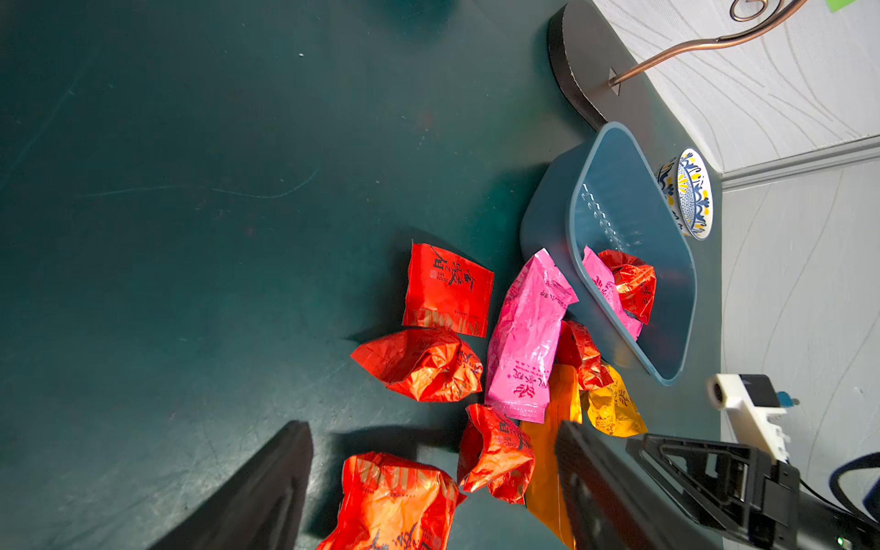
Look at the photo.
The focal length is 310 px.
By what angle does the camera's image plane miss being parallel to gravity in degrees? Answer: 56
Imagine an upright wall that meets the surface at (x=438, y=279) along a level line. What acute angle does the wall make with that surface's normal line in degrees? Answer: 7
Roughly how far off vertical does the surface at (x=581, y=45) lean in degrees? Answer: 89
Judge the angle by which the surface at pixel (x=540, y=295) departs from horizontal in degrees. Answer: 32
